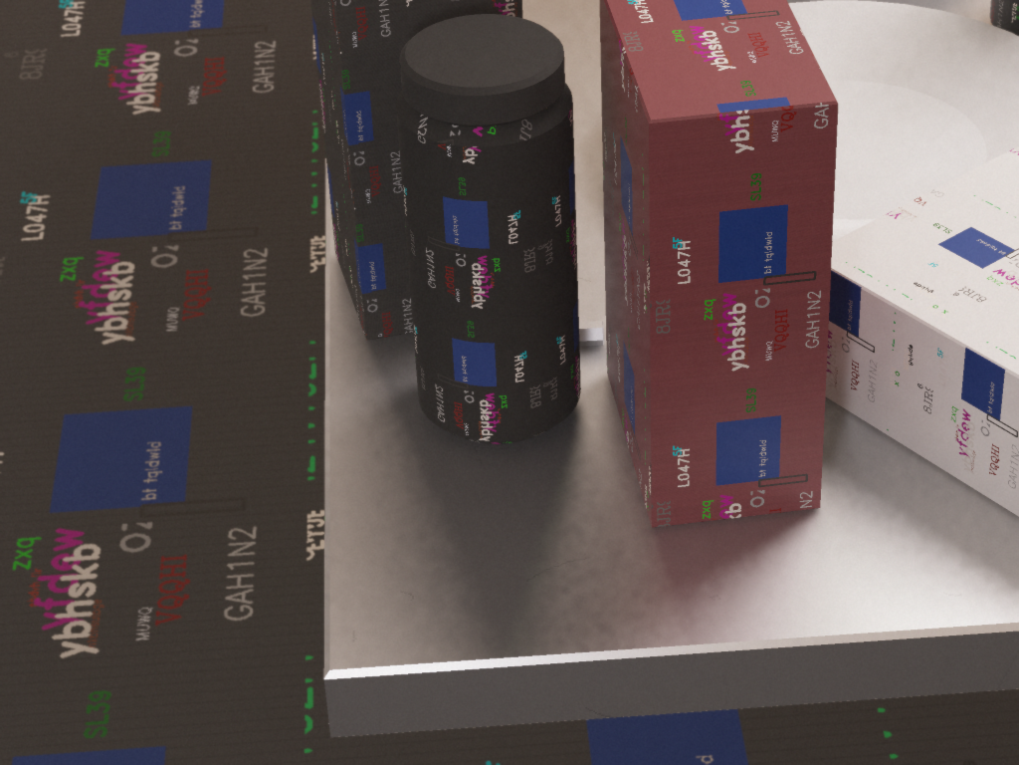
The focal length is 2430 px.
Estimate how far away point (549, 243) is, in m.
0.84
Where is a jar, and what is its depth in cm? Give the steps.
Position in the image: (491, 226)
Endpoints: (481, 14), (495, 443)
Size in the image = √((495 - 481)² + (443 - 14)²) = 429 px
Actual size ≈ 15.4 cm
Depth = focal length × actual size / size in the image = 2430 × 15.4 / 429 = 87.2 cm
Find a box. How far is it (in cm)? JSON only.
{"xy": [716, 252], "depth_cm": 78.0}
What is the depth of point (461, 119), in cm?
80.4
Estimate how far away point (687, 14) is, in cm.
80.4
